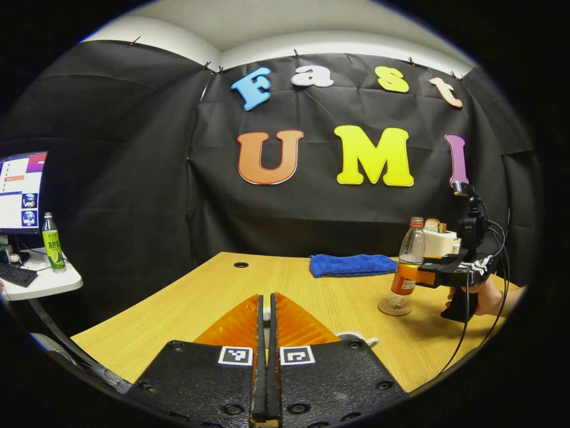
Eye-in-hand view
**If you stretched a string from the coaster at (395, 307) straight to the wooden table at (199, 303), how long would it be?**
Estimated: 42.3 centimeters.

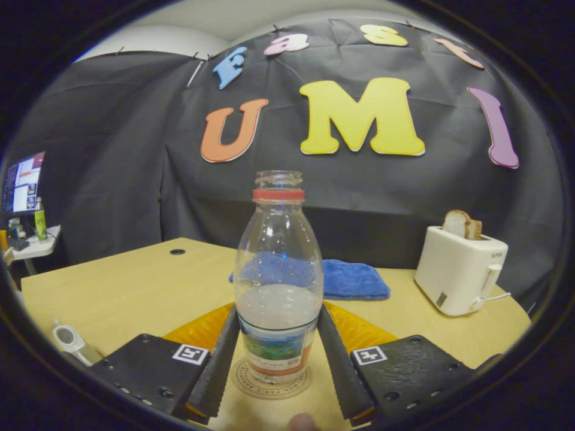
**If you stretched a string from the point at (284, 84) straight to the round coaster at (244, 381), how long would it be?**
Estimated: 92.5 centimeters.

